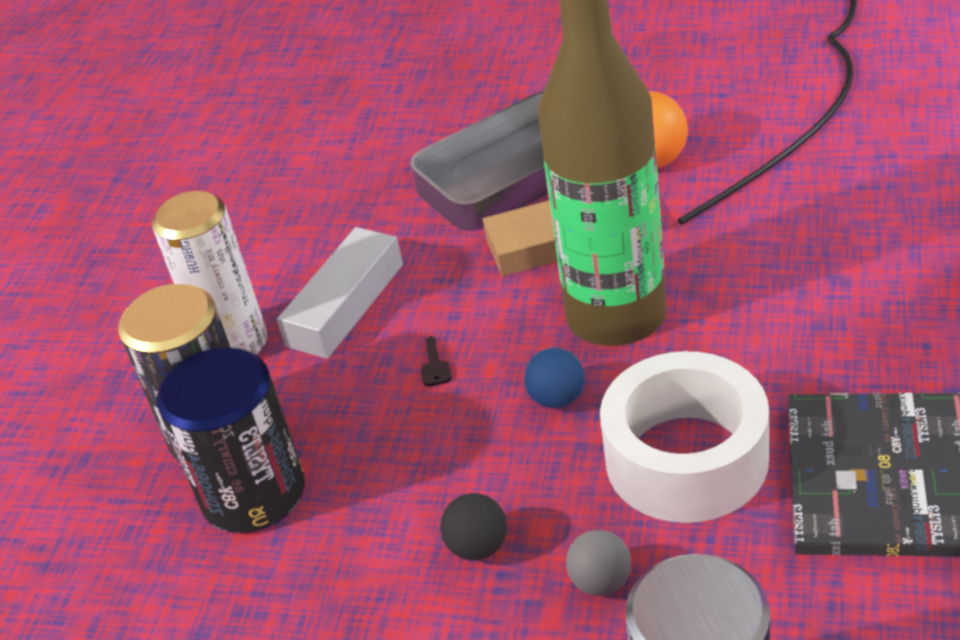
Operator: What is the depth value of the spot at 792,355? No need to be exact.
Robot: 1006 millimeters
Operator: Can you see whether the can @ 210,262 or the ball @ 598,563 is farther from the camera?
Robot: the can
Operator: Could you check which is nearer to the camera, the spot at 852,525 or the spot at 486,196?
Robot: the spot at 852,525
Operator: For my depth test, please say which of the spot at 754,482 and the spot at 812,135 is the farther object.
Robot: the spot at 812,135
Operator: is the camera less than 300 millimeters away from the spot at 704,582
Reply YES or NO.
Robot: NO
